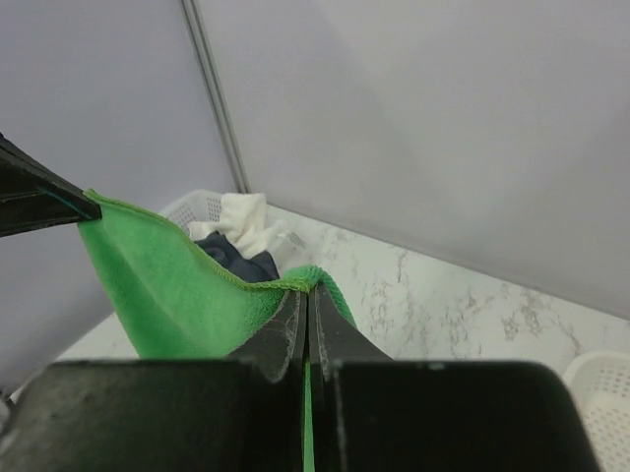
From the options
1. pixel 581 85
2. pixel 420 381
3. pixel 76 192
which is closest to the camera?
pixel 420 381

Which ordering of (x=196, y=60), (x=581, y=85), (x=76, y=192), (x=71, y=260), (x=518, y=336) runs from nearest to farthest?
(x=76, y=192) < (x=581, y=85) < (x=518, y=336) < (x=71, y=260) < (x=196, y=60)

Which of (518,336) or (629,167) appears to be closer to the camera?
(629,167)

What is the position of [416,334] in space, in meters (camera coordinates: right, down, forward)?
(0.190, 0.179, 0.704)

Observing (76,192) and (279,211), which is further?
(279,211)

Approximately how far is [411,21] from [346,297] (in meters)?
0.513

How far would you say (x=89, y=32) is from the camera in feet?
2.339

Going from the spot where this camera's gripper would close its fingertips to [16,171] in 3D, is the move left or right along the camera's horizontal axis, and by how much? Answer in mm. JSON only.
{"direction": "left", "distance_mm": 200}

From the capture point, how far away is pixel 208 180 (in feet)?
3.441

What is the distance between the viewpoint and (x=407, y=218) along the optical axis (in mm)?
852

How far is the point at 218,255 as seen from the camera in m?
0.759

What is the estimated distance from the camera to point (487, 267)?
797 mm

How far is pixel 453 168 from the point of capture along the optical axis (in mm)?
714

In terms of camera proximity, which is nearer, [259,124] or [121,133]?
[121,133]

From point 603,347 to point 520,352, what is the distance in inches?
5.26

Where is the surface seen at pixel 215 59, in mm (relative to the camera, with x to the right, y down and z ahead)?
(-233, -421, 907)

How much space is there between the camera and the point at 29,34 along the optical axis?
0.644 metres

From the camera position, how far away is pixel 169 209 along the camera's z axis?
0.959 m

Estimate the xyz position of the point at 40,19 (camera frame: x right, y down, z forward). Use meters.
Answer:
(-0.465, -0.372, 0.651)

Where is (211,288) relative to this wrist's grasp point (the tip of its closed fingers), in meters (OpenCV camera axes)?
(-0.057, 0.009, 0.072)

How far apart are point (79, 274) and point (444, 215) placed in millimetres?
791

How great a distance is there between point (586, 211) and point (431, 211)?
10.57 inches

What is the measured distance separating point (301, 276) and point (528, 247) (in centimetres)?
70.5

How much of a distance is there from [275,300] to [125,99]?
815 millimetres

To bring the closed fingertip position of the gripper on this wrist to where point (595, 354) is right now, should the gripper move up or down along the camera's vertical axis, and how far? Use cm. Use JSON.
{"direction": "down", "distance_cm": 14.5}

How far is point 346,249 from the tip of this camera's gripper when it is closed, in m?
0.765

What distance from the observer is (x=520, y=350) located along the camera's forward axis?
2.133 feet
